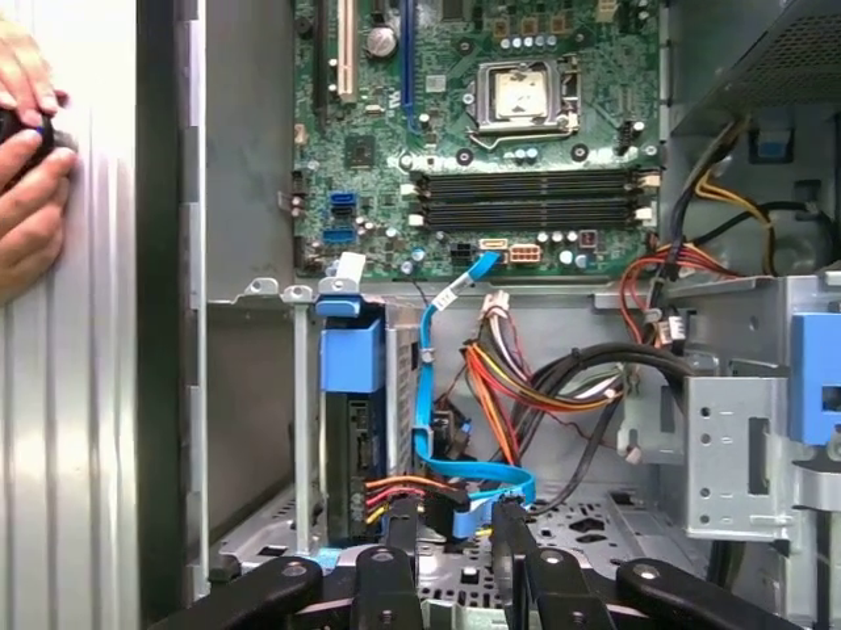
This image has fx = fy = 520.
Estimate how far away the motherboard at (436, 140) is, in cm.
35.4
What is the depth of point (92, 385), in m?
0.417
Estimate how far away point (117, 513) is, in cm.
41.5
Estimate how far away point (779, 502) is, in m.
0.193
